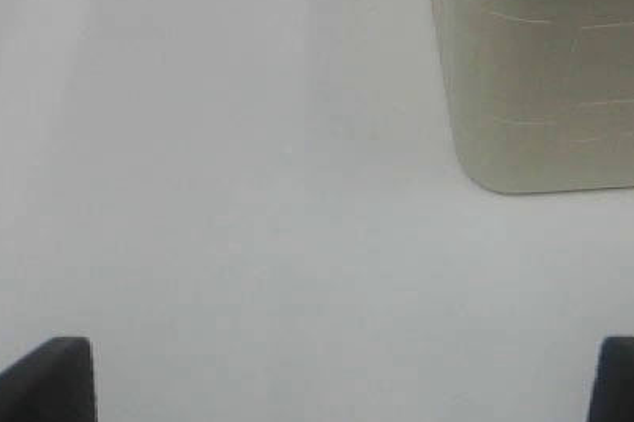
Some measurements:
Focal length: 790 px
What's the approach-axis offset to the beige bin at (626, 27) from the fingertips? Give it in cm.
22.6
Need the left-right offset of the beige bin at (626, 27) wrt the fingertips. Give it in cm.
12.2 to the right
